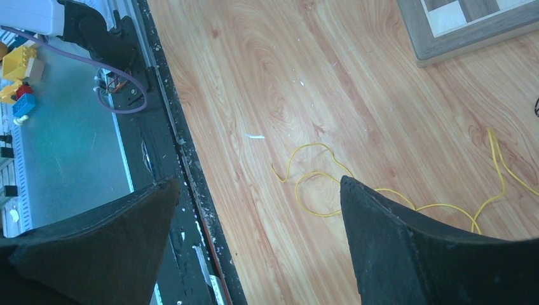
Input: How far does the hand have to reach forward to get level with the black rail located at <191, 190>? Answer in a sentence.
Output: The fingertips would draw level with the black rail located at <191, 190> after a forward move of 16.3 cm.
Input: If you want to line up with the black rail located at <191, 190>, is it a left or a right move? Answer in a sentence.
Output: The side of the gripper that the black rail located at <191, 190> is on is the left.
